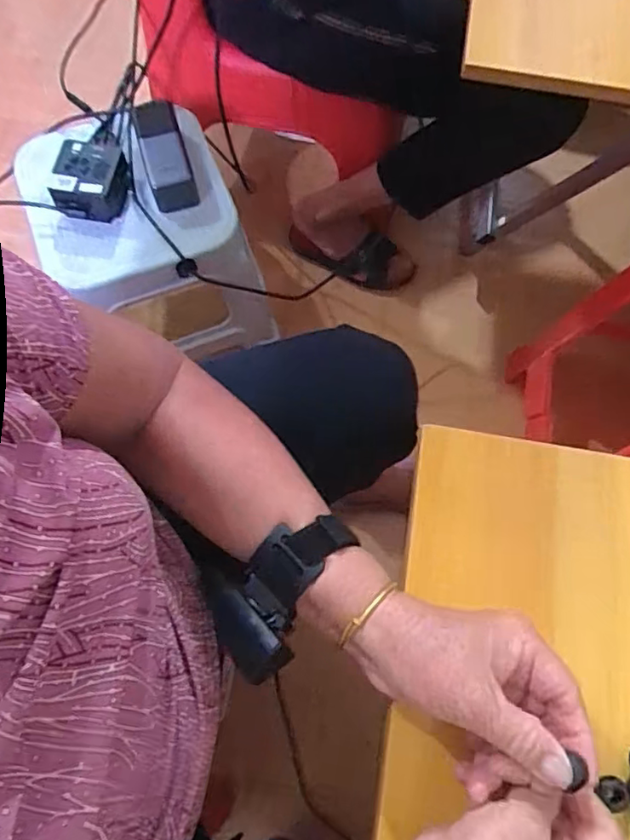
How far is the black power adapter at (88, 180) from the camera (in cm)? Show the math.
Edge pixels: (92, 137), (92, 221)
Actual size ≈ 10.3 cm
Size in the image = 221 − 137 = 84 px
Focal length ≈ 590 px
Distance = focal length × actual size ÷ size in the image = 590 × 10.3 ÷ 84 = 72.3 cm
